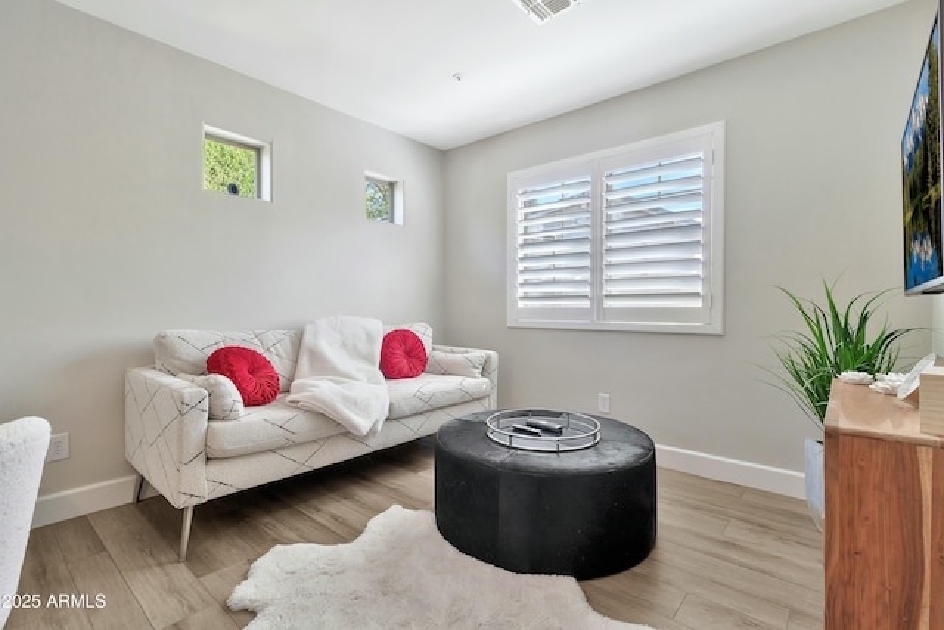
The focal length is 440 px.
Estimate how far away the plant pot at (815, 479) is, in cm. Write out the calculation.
Edge pixels: (815, 439), (815, 525)
True span ≈ 36.7 cm
Apparent span = 525 - 439 = 86 px
Depth = focal length × true span / apparent span = 440 × 36.7 / 86 = 187.8 cm
